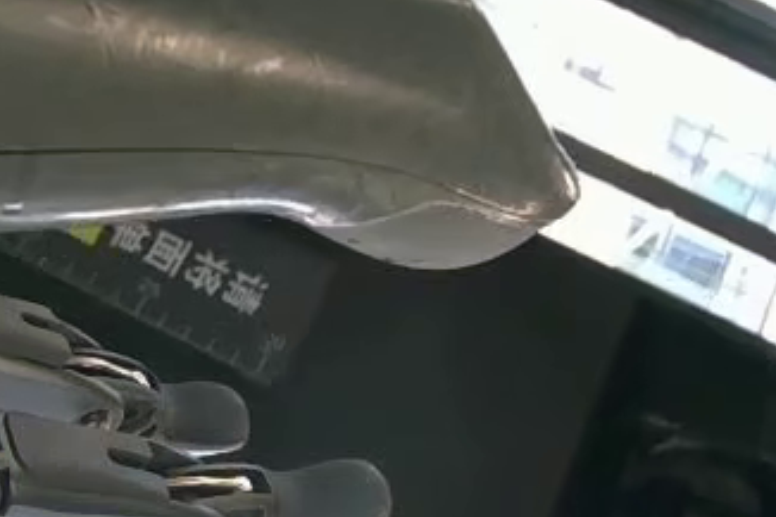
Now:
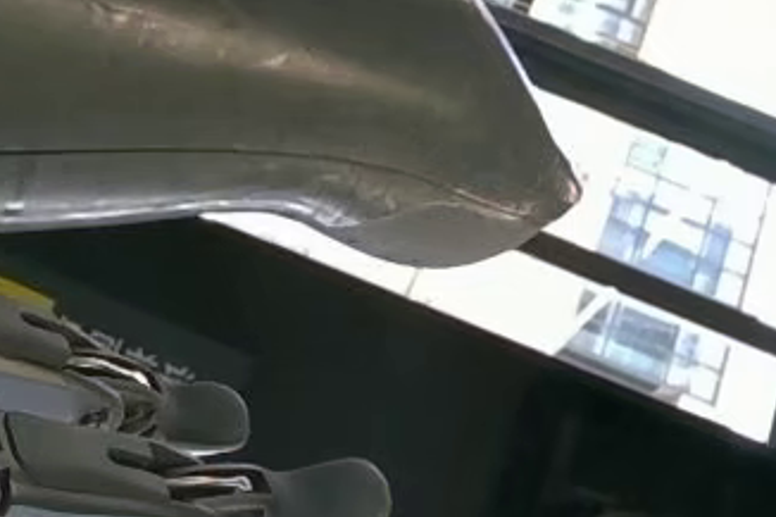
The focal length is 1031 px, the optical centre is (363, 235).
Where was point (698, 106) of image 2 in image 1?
[773, 29]
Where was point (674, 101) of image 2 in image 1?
[749, 23]
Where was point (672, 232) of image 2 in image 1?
[731, 161]
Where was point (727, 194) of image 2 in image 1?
out of view
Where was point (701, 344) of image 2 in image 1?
[750, 274]
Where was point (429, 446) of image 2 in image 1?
[490, 358]
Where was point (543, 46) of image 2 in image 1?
out of view
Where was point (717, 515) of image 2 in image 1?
out of view
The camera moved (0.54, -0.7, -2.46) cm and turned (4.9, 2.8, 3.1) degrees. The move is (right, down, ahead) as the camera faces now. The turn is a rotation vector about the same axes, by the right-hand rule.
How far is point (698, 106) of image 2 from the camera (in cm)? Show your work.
Same point in image 1: (773, 29)
Lens distortion: small
With the camera's turn undone = (773, 29) rotated by (-4.9, -2.8, -3.1) degrees = (702, 102)
Disparity in x = 702 - 698 = 4 px, too small to triangulate
Depth by eye ≈ 312.1 cm
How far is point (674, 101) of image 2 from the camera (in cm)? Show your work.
Same point in image 1: (749, 23)
Lens distortion: small
With the camera's turn undone = (749, 23) rotated by (-4.9, -2.8, -3.1) degrees = (678, 98)
Disparity in x = 678 - 674 = 4 px, too small to triangulate
Depth by eye ≈ 313.0 cm
